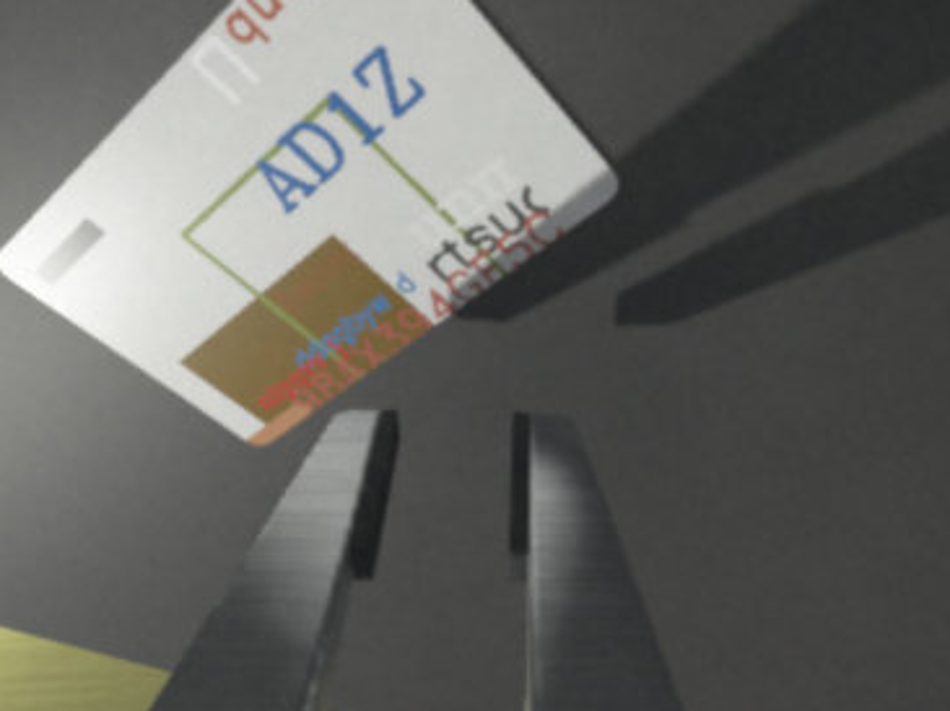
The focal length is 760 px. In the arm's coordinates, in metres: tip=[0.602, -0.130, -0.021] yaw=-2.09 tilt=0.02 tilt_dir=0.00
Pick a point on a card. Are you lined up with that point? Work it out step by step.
Card: at (312, 180)
Where the gripper would land: (464, 362)
Gap right in the image ~ -0.022 m
Gap up in the image ~ 0.035 m
Image right, in the arm's axes = (cos(yaw), sin(yaw)) = (cos(-2.09), sin(-2.09)) = (-0.496, -0.868)
Image up, in the arm's axes = (-sin(yaw), cos(yaw)) = (0.868, -0.496)
Move = gap right * image right + gap up * image up = -0.022 * (-0.496, -0.868) + 0.035 * (0.868, -0.496) = (0.041, 0.002) m
Target = tip + move = (0.602, -0.130) + (0.041, 0.002) = (0.643, -0.128) m
Distance to move = sqrt(0.041**2 + 0.002**2) = 0.041 m
Lined up (within 0.02 m)? 0.041 >= 0.02, so no
